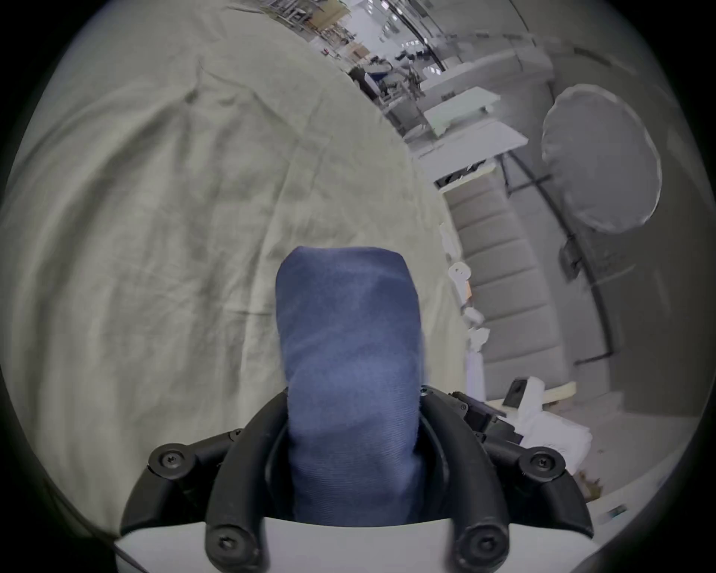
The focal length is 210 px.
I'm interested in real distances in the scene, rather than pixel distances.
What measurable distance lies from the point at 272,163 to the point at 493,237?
1008 millimetres

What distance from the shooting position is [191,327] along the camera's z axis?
0.315 ft

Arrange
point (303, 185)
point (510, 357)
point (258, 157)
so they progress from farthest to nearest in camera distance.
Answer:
point (510, 357)
point (303, 185)
point (258, 157)

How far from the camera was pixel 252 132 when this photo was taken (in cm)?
15.7

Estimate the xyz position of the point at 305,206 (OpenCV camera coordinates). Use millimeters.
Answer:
(-50, -76, 187)

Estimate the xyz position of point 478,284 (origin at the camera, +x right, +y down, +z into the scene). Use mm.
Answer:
(525, -12, 839)

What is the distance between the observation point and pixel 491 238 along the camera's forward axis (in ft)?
2.843

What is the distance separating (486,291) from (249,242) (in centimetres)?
92.0

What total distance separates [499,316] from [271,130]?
3.006 feet

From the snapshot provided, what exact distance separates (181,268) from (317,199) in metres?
0.147

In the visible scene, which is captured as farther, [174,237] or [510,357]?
[510,357]

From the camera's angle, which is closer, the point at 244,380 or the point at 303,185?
the point at 244,380

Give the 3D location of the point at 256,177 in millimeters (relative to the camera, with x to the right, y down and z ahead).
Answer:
(-80, -86, 141)

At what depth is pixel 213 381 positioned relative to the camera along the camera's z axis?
9.8cm

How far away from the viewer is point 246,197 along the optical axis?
0.429 ft

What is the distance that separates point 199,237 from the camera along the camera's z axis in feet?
0.360

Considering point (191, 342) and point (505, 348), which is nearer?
point (191, 342)

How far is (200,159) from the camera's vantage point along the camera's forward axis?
11.0 cm

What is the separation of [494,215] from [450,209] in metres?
0.250

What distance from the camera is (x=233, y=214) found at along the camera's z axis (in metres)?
0.120

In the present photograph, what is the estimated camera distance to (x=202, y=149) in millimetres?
111

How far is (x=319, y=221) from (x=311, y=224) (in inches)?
0.55

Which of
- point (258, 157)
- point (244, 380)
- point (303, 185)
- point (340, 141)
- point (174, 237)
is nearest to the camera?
point (174, 237)
